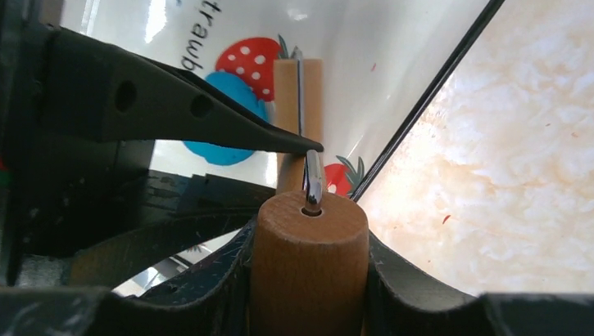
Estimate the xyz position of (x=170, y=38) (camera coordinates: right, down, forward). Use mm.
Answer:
(-93, -96, 268)

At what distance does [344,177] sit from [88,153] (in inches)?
7.77

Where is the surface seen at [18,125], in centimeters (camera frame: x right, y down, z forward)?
(-5.9, -0.9, 7.8)

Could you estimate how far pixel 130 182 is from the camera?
0.15 metres

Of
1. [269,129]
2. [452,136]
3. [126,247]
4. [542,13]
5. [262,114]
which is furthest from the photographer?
[262,114]

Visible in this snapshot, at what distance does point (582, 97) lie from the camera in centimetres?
21.8

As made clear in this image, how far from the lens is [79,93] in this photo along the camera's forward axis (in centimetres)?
7.8

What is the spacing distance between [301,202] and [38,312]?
0.06 meters

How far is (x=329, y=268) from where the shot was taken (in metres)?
0.08

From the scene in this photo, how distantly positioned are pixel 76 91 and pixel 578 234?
0.32m

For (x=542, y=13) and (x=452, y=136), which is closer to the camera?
(x=542, y=13)

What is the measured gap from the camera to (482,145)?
24.5cm

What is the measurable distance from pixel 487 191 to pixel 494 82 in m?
0.08

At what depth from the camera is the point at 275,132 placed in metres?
0.15

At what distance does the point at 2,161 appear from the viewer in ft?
0.26

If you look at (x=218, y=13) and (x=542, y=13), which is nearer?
(x=542, y=13)

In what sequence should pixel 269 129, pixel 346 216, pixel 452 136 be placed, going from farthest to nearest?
pixel 452 136 → pixel 269 129 → pixel 346 216

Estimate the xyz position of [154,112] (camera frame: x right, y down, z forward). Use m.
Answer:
(-0.038, -0.015, 0.098)

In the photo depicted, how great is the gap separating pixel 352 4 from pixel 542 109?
14.5cm

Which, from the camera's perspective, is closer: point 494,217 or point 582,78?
point 582,78

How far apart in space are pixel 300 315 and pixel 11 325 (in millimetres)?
53

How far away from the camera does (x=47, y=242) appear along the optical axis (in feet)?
0.31

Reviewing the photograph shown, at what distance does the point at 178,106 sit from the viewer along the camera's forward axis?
10.7 cm
